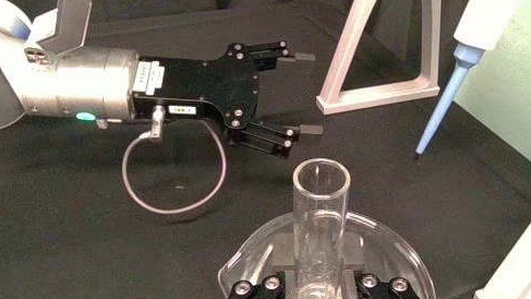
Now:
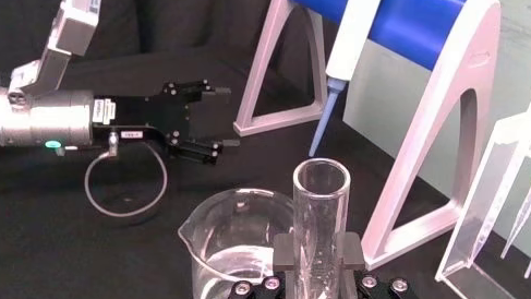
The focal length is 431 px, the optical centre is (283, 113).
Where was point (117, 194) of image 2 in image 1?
[169, 179]
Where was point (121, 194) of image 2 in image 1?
[174, 180]
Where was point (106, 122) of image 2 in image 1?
[150, 92]
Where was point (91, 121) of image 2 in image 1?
[130, 90]
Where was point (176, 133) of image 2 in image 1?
[238, 112]
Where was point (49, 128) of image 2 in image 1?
[78, 96]
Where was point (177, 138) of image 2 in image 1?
[239, 118]
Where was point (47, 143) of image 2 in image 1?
[78, 115]
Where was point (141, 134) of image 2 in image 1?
[194, 110]
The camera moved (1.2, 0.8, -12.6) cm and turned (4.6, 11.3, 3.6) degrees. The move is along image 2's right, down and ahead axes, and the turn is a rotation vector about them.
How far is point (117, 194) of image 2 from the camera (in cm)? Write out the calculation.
In image 1: (169, 179)
Lens distortion: small
Corrected for the turn = (169, 179) rotated by (-4.6, -11.3, -3.6) degrees = (75, 232)
Disparity in x = 75 − 117 = -42 px
Pixels from centre = 75 − 283 = -208 px
Depth = (focal length × move right − pixels from centre × move ahead) / disparity = (431 × 1.2 − (-208) × (-12.6)) / (-42) = (517.2 − 2620.8) / (-42) = -2103.6 / (-42) = 50.1 cm
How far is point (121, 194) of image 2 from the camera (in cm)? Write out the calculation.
In image 1: (174, 180)
Lens distortion: small
Corrected for the turn = (174, 180) rotated by (-4.6, -11.3, -3.6) degrees = (81, 233)
Disparity in x = 81 − 121 = -40 px
Pixels from centre = 81 − 283 = -202 px
Depth = (focal length × move right − pixels from centre × move ahead) / disparity = (431 × 1.2 − (-202) × (-12.6)) / (-40) = (517.2 − 2545.2) / (-40) = -2028 / (-40) = 50.7 cm
